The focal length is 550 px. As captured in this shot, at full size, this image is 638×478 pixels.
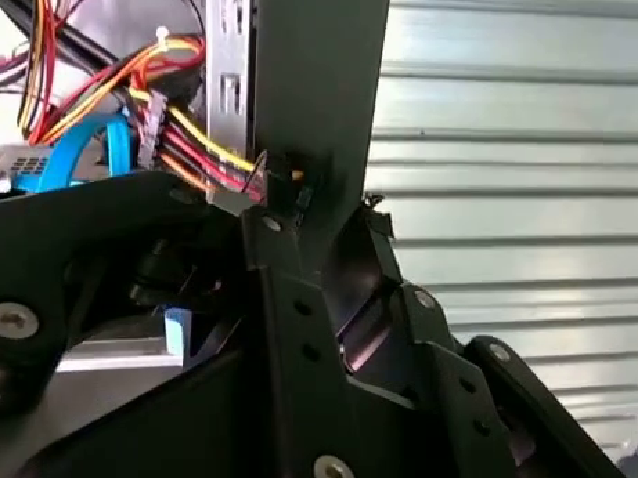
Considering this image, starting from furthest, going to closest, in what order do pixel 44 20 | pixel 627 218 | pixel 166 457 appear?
pixel 627 218 → pixel 44 20 → pixel 166 457

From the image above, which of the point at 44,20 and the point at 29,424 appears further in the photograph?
the point at 44,20

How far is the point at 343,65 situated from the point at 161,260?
85mm

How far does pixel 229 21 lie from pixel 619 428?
0.566 m

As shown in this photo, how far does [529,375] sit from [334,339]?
2.11 inches

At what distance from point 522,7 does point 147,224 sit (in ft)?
1.029

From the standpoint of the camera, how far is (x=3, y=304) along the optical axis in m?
0.066

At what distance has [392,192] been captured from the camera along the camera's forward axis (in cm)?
38.0

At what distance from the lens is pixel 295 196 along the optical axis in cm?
15.3

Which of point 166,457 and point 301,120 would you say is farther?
point 301,120

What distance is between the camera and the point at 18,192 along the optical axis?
245 millimetres

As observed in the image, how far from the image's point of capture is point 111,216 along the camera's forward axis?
0.309ft

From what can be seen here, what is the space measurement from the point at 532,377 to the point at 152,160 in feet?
0.382

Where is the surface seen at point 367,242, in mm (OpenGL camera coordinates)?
(12, -1, -144)

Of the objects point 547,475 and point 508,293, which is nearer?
point 547,475

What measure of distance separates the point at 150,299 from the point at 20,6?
0.195 m

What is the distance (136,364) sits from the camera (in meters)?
0.211

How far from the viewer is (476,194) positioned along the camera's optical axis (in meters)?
0.395

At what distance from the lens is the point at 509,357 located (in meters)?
0.124

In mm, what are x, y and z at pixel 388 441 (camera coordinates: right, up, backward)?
(11, -32, -85)

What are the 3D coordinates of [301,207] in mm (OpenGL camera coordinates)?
(-5, 9, -153)

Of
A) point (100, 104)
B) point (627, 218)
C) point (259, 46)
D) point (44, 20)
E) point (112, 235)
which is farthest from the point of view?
point (627, 218)

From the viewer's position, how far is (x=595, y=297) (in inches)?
18.34
